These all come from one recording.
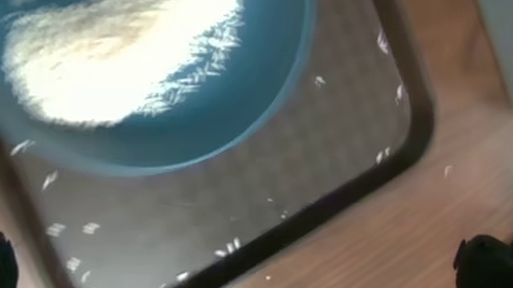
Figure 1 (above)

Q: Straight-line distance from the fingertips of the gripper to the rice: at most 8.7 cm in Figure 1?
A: Nope
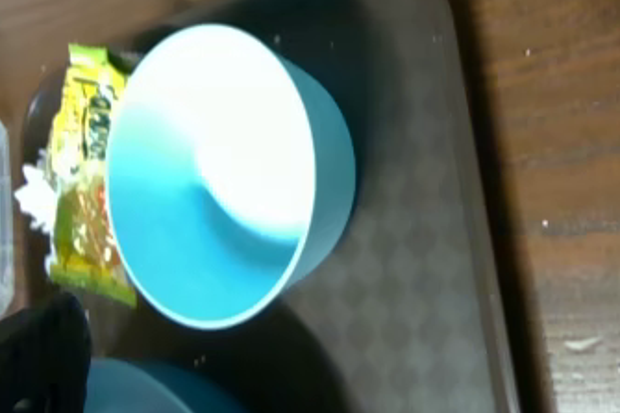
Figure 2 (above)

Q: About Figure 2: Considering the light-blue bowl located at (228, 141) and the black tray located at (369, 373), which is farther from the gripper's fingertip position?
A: light-blue bowl
